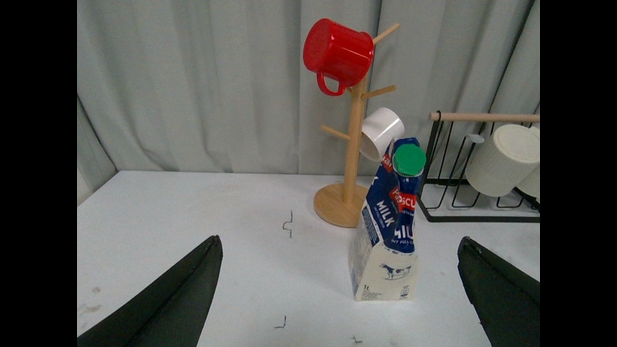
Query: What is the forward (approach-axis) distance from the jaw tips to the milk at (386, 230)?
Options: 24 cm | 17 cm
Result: 17 cm
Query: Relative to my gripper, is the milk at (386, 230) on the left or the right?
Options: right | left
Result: right
